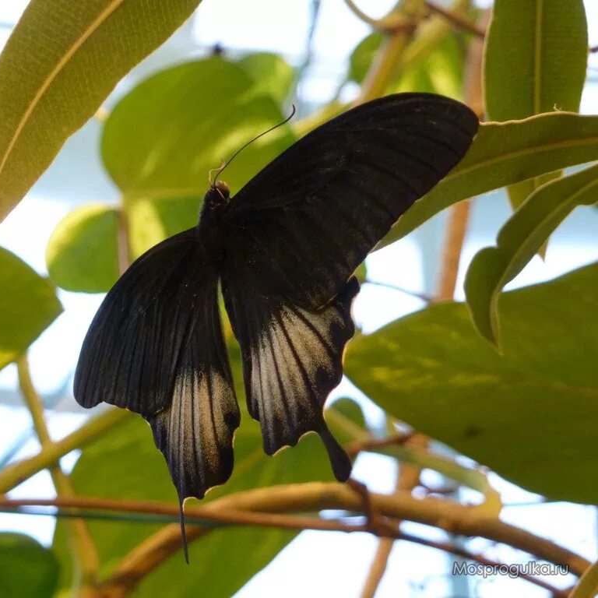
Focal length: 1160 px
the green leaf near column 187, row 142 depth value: 34 centimeters
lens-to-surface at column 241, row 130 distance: 33 centimeters
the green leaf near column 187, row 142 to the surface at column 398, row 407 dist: 12 centimeters
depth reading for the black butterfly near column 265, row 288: 23 centimeters
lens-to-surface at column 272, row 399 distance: 23 centimeters
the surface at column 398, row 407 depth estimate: 26 centimeters
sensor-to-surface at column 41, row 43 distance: 21 centimeters
